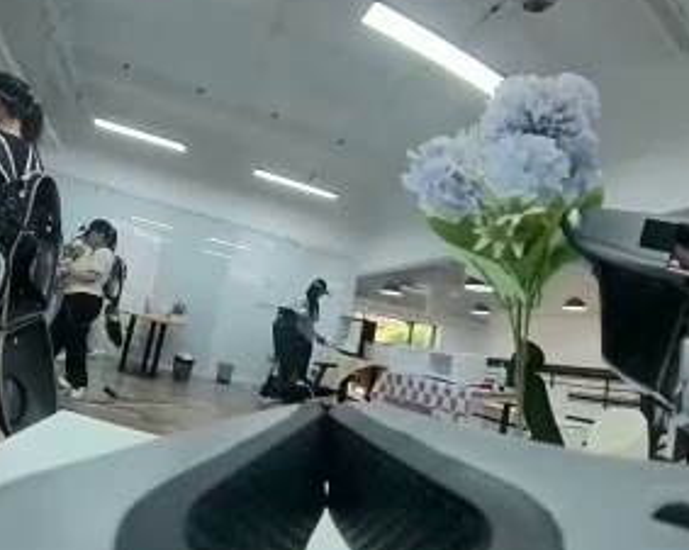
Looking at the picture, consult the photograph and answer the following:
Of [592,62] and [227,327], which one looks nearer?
[592,62]

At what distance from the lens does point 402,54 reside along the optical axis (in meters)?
3.287

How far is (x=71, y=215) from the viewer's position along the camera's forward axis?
4543 mm

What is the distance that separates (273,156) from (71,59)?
3.384m

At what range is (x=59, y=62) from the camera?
3.407 meters

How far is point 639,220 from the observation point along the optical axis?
18.4cm

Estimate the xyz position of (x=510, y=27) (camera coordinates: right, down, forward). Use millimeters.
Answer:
(1455, -2079, 2602)

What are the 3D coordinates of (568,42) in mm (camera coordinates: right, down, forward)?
(1994, -1971, 2571)

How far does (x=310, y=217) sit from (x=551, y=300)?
4.271 m

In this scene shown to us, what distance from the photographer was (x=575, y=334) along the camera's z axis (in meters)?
5.304

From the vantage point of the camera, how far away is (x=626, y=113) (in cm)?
268.6

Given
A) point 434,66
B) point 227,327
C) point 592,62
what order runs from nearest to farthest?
1. point 592,62
2. point 434,66
3. point 227,327

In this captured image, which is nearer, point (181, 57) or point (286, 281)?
point (181, 57)

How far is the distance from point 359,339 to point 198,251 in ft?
9.190

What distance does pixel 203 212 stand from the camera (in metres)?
5.420

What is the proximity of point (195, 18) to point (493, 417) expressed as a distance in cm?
508.4

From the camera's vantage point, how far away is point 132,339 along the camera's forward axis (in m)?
4.627

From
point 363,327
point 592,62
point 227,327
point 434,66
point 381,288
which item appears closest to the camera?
point 592,62

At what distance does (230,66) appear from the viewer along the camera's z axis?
379.3cm

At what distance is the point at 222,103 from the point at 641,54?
488.3cm

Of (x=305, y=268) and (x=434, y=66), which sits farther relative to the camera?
(x=305, y=268)

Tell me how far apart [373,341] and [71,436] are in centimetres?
434.1

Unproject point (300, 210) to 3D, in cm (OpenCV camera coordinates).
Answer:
(-74.2, -109.1, 612.0)
